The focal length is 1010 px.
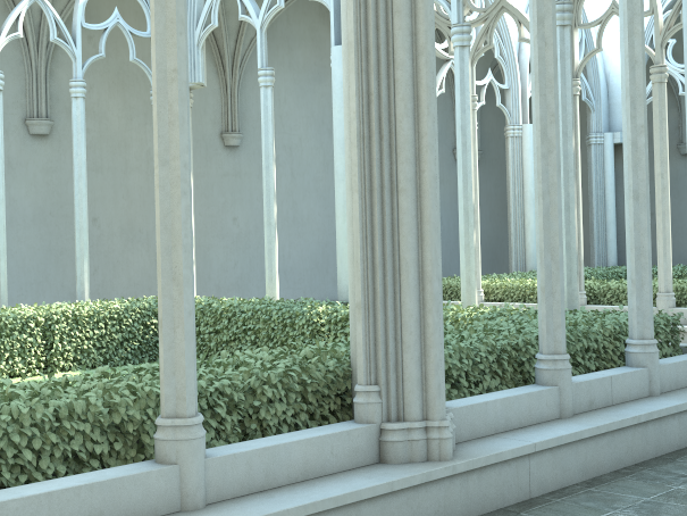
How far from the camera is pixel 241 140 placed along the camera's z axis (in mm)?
21722

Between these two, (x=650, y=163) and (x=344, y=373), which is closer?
(x=344, y=373)

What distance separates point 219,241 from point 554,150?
574 inches

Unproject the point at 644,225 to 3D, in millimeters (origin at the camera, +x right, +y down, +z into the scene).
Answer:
(2389, -260, 8202)

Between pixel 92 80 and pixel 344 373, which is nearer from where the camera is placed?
pixel 344 373

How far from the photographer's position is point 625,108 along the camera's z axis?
827cm

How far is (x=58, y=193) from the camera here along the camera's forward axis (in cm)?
1848

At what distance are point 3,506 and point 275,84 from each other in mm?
18924

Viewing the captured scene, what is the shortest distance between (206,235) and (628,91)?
13.8 meters

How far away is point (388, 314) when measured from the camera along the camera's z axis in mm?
5911

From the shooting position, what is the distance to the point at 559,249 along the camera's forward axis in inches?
287

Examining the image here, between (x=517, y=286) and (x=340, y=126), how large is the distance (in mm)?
5833

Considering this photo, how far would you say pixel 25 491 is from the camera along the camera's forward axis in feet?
14.2

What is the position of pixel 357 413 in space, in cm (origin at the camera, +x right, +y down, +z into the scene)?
(8, 90, 590)

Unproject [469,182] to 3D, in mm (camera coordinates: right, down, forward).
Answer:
(1412, -852, 11444)

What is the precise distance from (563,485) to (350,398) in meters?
1.59

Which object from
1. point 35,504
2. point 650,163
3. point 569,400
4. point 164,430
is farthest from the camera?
point 650,163

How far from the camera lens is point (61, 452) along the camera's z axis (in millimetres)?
4957

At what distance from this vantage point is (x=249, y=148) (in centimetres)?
2188

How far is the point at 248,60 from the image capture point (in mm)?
21872

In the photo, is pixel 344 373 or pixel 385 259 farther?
pixel 344 373

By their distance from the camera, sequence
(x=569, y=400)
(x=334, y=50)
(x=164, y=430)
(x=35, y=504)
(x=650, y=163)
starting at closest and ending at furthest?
(x=35, y=504), (x=164, y=430), (x=569, y=400), (x=334, y=50), (x=650, y=163)

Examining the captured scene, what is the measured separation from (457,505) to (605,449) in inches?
65.3
